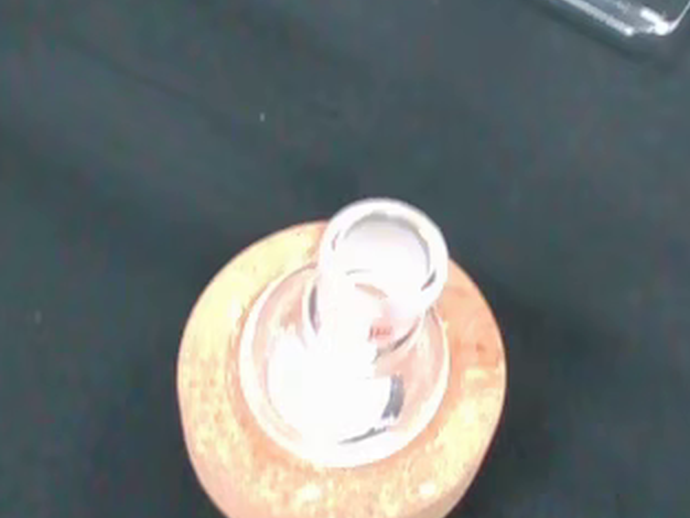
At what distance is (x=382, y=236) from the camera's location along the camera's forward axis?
29.1 cm

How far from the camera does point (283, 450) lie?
31.9 cm

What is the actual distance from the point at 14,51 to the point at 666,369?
0.206 m

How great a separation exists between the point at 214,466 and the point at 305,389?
0.089ft

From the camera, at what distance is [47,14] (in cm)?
40.4

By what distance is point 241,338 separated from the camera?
0.330 m

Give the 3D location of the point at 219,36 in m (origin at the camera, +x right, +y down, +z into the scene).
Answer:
(-0.037, -0.067, 0.405)

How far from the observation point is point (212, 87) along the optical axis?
39.7cm

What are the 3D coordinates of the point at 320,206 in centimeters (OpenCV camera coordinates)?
(-0.7, -1.5, 38.1)

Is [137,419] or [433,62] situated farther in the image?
[433,62]

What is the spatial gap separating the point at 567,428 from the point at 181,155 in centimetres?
13.2

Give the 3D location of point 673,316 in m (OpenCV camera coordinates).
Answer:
(0.092, 0.016, 0.372)

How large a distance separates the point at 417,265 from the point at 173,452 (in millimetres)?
94

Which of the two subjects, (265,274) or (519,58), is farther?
(519,58)

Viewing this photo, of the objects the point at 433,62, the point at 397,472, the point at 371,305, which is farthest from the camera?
the point at 433,62

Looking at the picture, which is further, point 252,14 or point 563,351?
point 252,14

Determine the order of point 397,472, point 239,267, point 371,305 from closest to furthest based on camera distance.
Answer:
point 371,305 < point 397,472 < point 239,267

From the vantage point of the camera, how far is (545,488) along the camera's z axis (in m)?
0.349

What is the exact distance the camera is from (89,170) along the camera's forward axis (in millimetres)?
382

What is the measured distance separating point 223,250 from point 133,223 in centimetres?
2.5

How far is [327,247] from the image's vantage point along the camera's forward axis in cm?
28.9

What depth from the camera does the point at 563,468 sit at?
352 millimetres

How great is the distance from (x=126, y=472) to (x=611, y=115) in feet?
0.570
